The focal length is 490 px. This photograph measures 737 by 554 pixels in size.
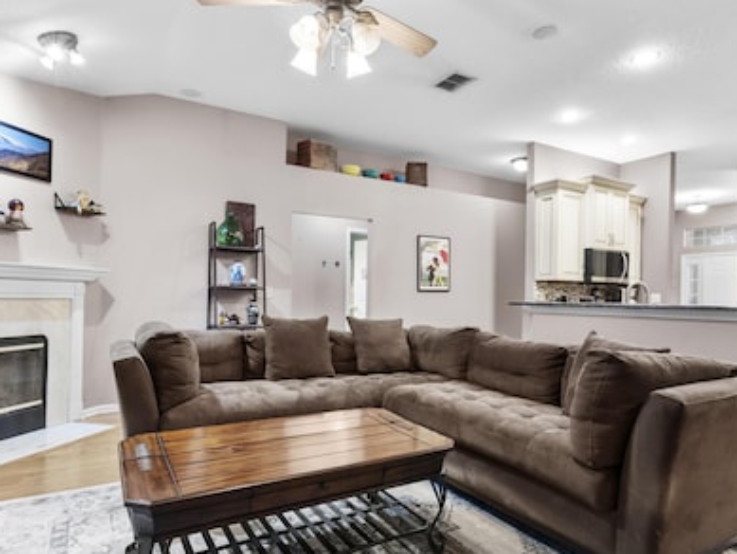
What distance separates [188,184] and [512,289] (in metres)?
4.45

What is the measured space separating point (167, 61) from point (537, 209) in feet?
13.2

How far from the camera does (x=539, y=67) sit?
381cm

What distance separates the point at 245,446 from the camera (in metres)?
2.06

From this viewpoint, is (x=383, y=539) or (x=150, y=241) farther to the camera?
(x=150, y=241)

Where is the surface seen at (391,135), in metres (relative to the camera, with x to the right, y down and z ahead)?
(0.26, -1.55, 5.52)

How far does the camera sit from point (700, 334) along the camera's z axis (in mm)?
3216

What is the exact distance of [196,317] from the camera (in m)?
4.68

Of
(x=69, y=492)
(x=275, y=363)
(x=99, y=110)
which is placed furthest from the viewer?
(x=99, y=110)

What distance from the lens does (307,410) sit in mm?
3168

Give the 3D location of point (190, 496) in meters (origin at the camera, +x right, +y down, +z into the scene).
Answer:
(-0.55, 0.68, 1.52)

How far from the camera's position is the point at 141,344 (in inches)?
116

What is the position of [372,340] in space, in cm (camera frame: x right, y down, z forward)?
(3, 53, 404)

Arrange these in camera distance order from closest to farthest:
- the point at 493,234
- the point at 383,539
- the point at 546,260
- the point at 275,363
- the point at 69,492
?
the point at 383,539
the point at 69,492
the point at 275,363
the point at 546,260
the point at 493,234

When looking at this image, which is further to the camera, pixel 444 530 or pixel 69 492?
pixel 69 492

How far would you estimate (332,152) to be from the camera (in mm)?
5474

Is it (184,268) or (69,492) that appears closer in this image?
(69,492)

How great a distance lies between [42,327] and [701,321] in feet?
16.0

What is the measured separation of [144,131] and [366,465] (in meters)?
3.85

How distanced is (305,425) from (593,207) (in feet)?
15.3

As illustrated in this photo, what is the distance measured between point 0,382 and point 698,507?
449 cm

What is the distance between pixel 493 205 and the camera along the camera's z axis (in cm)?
666

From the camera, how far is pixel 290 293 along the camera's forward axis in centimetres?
514
